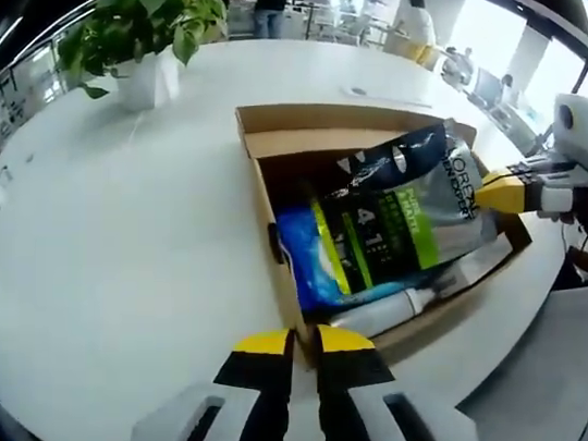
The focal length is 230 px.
The depth at pixel (473, 255) is 0.17 m.
From the viewpoint of this photo, pixel (148, 182) is 0.27 m away.
Of pixel (378, 329) and pixel (292, 74), the one in front from the camera's view is pixel (378, 329).
Taking pixel (379, 241) as the reference, pixel (384, 125) is farther away by 0.17 m.
